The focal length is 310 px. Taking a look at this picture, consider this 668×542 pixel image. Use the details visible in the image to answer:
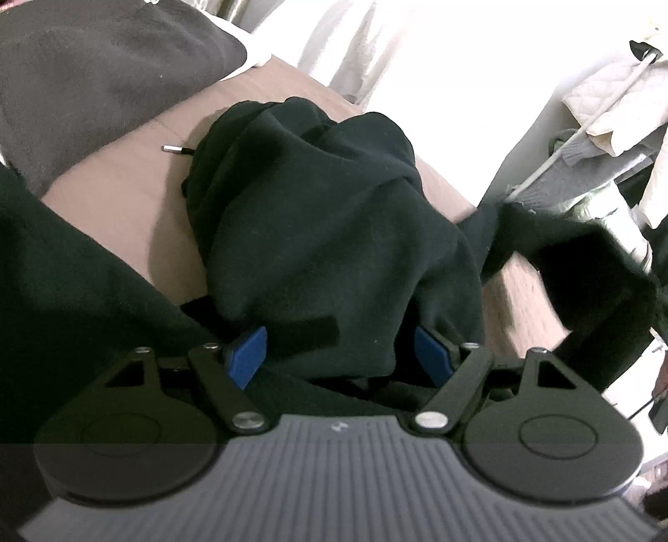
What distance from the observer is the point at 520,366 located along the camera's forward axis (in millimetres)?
90

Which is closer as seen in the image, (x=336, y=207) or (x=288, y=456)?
(x=288, y=456)

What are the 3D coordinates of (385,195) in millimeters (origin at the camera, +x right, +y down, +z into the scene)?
(28, -51, 182)

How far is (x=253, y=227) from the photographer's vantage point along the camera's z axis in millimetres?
164

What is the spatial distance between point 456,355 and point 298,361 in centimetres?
7.8

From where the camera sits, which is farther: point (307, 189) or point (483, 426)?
point (307, 189)

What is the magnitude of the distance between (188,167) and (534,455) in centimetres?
33.2

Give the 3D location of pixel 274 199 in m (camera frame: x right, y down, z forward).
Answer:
(-0.035, -0.045, 0.167)

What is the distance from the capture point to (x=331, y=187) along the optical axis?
0.176 m

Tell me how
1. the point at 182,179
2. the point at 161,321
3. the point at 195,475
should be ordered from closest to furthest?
the point at 195,475 → the point at 161,321 → the point at 182,179

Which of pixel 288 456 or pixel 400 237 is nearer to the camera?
pixel 288 456

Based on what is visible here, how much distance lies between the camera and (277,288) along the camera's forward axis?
162 mm

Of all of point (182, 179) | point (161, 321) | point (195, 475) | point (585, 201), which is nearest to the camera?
point (195, 475)

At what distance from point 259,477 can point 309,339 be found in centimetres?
10.7

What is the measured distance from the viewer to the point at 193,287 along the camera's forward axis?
222 mm

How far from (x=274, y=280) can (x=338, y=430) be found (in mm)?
111

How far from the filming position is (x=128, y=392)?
0.208 feet

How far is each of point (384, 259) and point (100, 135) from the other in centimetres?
27.3

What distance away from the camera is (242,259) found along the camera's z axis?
0.527 feet

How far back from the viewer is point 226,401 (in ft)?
0.239

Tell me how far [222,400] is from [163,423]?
0.74 inches

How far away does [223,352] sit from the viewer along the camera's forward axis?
107 millimetres

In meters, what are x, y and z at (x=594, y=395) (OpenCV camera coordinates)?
(0.071, 0.032, 0.060)
